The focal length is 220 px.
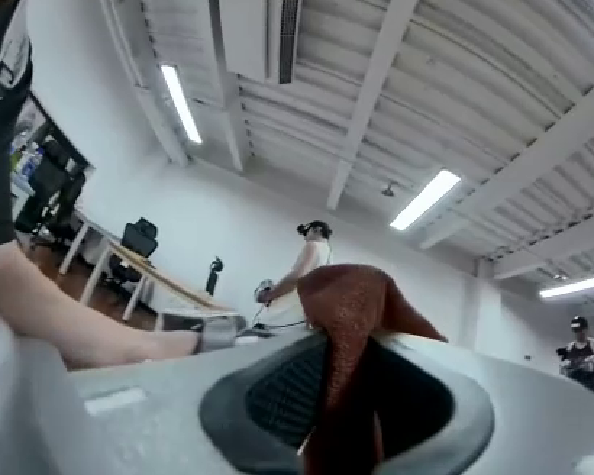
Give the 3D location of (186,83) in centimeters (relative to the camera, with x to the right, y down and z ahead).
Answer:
(-185.0, -231.8, 292.8)

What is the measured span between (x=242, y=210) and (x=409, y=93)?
9.976 feet

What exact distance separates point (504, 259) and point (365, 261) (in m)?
2.62

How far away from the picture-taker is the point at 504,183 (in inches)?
64.05

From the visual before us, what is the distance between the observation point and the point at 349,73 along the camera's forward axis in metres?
1.77

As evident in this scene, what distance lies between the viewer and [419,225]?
339.2 cm

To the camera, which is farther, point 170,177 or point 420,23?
point 170,177

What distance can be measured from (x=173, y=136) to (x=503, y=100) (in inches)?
190.11

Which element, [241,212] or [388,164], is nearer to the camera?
[388,164]

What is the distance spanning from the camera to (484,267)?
3.09 m

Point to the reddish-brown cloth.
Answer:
(348, 306)

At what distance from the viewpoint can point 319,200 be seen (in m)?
3.77

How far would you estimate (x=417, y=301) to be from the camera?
10.394 feet

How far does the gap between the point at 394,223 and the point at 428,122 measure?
51.66 inches

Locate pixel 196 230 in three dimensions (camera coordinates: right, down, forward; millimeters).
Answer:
(-1707, -96, 3707)

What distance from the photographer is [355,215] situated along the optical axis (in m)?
3.66

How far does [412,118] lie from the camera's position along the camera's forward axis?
1828mm

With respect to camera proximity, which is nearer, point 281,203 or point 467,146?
point 467,146
